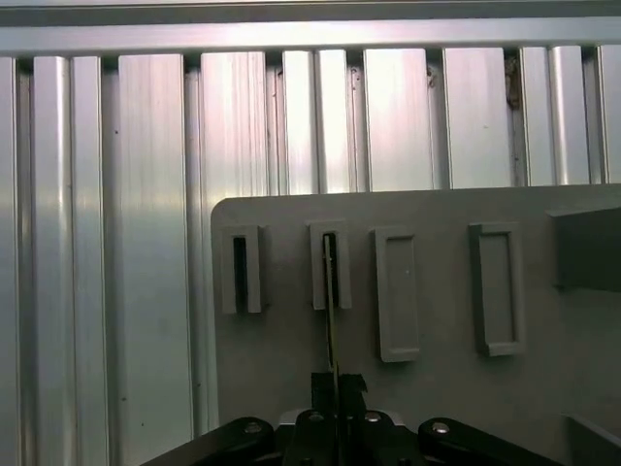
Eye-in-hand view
**Question:** What's the spatial distance between the spot at pixel <208, 297> and the spot at pixel <433, 277>? [cm] Roughly is fine. Number only.
**Answer:** 11

**Question:** I'd like to know the distance between the spot at pixel <308, 376> and the spot at pixel <257, 87>. [cm] Roughly is fine. Number only.
**Answer:** 14

**Question:** Tell me the distance between the spot at pixel <496, 150> and the spot at pixel <439, 190>. [cm] Roughly is fine. Number only.
**Answer:** 4

**Question:** From this vantage point, how far off is the spot at pixel <308, 376>? [cm] Roughly is fine. Number only.
**Answer:** 17

